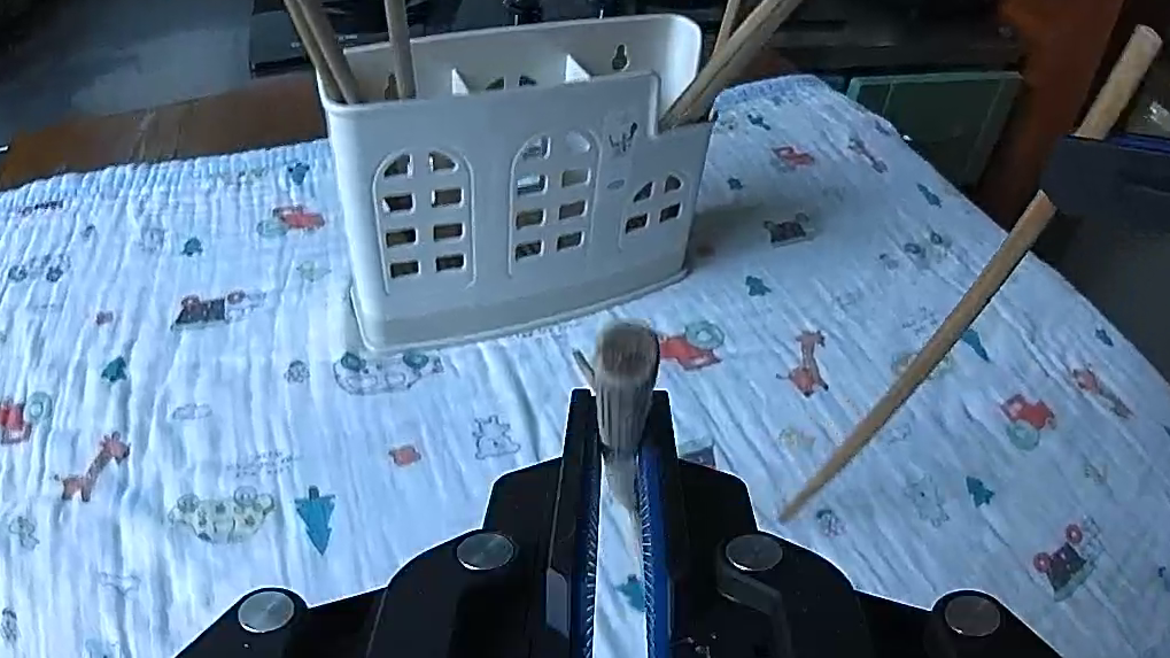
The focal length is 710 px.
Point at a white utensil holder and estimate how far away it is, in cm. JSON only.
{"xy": [528, 193], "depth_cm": 32.3}
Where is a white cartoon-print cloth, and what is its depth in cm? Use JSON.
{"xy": [139, 426], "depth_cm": 28.1}
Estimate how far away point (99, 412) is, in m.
0.280
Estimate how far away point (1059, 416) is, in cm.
35.4
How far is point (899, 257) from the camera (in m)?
0.465
